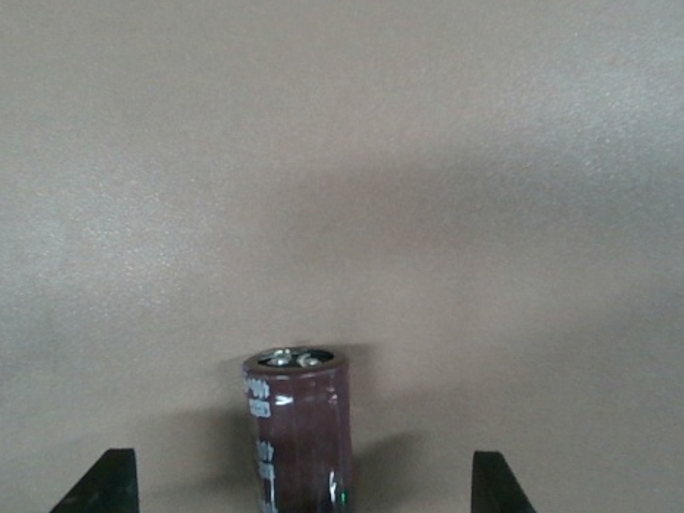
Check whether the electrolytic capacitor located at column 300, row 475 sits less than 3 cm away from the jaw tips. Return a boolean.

true

